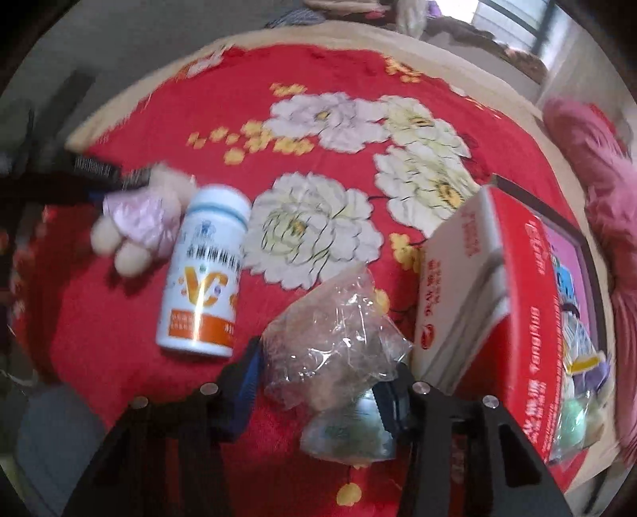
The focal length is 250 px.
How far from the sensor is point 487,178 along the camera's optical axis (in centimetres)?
25.1

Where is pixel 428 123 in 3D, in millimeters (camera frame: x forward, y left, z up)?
(281, -166, 229)

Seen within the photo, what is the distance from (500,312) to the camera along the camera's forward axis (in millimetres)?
84

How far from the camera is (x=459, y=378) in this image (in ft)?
0.310

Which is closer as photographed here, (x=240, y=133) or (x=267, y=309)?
(x=267, y=309)

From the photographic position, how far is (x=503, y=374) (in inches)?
2.90

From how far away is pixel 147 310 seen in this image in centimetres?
14.8

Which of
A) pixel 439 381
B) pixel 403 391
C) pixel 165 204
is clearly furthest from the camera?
pixel 165 204

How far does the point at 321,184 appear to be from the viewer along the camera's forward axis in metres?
0.205

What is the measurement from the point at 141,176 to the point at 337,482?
280 millimetres

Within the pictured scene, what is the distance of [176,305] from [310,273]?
0.295ft

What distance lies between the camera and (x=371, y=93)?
0.304m

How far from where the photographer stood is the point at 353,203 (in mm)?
196

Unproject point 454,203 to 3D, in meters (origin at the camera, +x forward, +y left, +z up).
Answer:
(0.213, -0.142, 0.076)

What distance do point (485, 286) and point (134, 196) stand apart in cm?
21.5

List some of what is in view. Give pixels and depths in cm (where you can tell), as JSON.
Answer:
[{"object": "white vitamin bottle", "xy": [205, 275], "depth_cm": 12.6}, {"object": "crumpled clear plastic bag", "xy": [335, 330]}]

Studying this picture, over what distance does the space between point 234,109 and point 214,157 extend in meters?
0.117

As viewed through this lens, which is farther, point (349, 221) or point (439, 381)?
point (349, 221)
